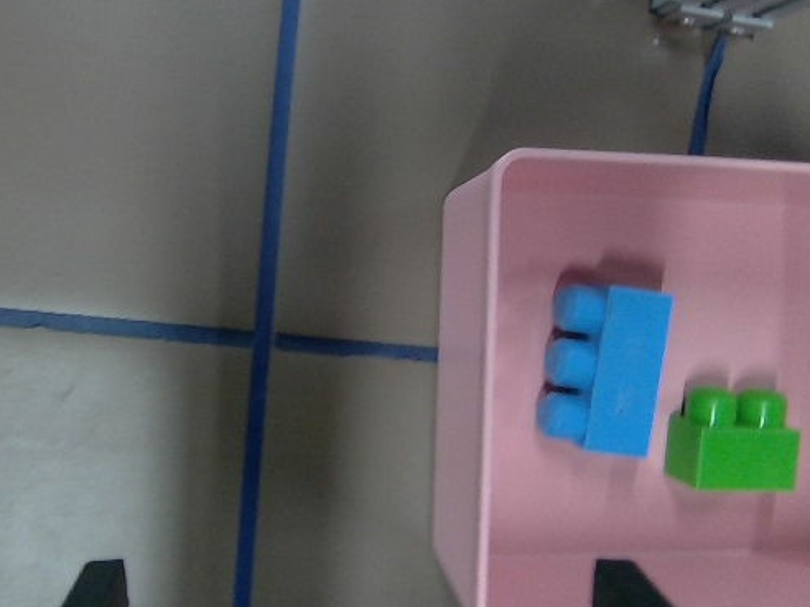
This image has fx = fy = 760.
Operator: Dragging the mouse pointer from the blue block located at (603, 367) to the green block located at (731, 443) in this image, which way would it move, right or left?
[A] right
[B] left
Robot: A
Operator: After a vertical flip of this frame, where would the green block located at (731, 443) appear: left or right?
[A] right
[B] left
Robot: A
